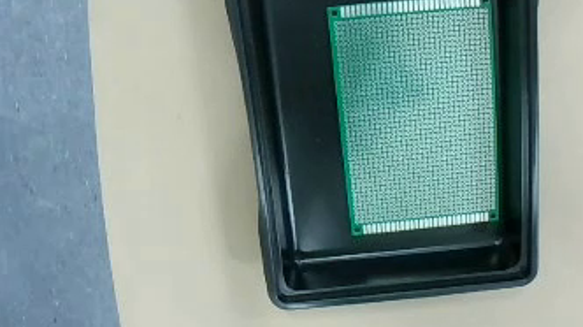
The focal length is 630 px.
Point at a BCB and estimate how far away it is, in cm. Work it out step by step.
Location: (417, 115)
Opposite edges: (408, 0), (430, 228)
Span in pixels = sqrt((430 - 408)^2 + (228 - 0)^2) = 229 px
Actual span: about 11.9 cm
Depth = focal length * actual span / span in pixels = 630 * 11.9 / 229 = 32.7 cm
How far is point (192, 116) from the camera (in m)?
0.313
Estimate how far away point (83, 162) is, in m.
1.209
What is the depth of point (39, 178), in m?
1.219
